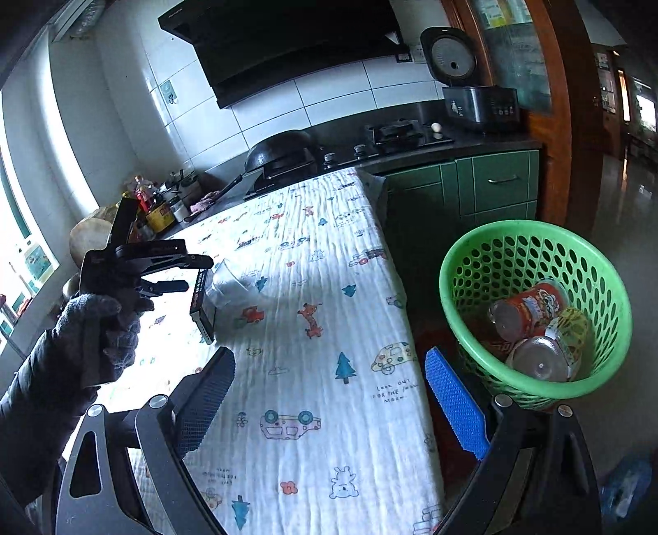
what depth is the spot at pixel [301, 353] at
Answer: It's 23.9 centimetres away.
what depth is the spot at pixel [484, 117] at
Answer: It's 64.0 centimetres away.
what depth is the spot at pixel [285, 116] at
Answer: It's 101.6 centimetres away.
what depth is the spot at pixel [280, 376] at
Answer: It's 22.5 centimetres away.
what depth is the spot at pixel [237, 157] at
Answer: It's 112.4 centimetres away.
